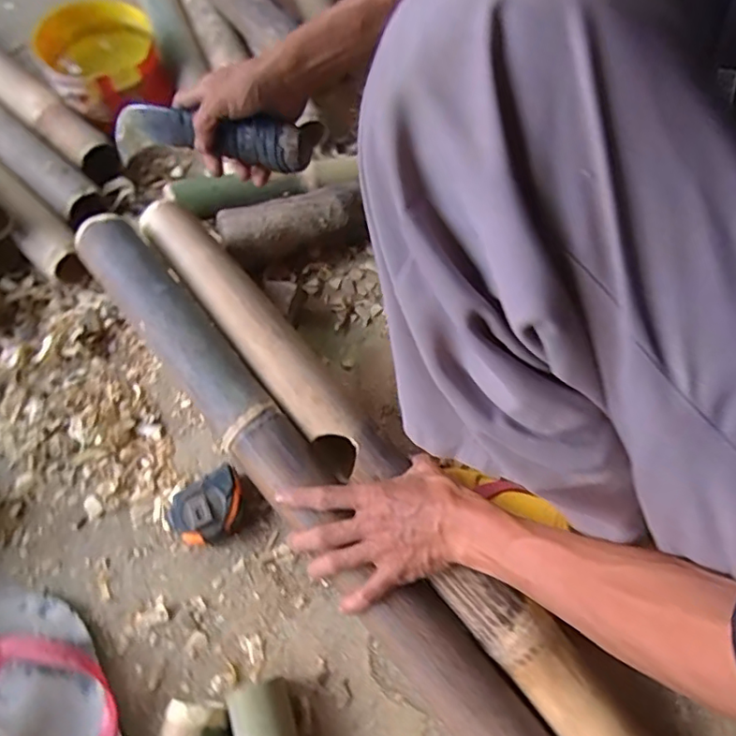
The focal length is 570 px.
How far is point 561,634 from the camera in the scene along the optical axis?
17.59 inches

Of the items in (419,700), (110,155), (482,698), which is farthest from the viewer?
(110,155)

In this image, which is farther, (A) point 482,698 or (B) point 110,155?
(B) point 110,155

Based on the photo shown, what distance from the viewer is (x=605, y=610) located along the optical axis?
30.2 cm

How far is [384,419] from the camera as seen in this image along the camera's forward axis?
0.59 metres

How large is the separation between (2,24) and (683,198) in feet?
3.26

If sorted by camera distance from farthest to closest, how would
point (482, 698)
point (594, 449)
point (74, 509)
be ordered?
1. point (74, 509)
2. point (482, 698)
3. point (594, 449)

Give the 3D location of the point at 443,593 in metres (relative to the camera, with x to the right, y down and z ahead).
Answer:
(0.060, 0.179, 0.456)

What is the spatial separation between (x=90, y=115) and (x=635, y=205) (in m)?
0.72

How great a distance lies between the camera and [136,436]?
0.57 meters

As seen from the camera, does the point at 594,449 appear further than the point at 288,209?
No

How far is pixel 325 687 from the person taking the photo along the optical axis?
0.48 metres

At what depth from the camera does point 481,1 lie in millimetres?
152

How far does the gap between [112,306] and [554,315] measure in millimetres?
562

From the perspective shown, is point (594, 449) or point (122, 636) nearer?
point (594, 449)

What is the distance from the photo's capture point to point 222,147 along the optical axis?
50.6 cm

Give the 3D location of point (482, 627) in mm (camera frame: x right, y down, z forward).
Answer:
(89, 202, 446)

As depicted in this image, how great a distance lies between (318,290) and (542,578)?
40.4 centimetres

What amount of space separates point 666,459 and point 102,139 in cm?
72.0

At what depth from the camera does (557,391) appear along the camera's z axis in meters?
0.21

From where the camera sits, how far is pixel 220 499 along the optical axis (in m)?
0.52

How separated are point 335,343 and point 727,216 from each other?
475 millimetres

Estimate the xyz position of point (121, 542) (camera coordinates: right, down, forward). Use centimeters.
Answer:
(-22.8, 16.2, 53.0)
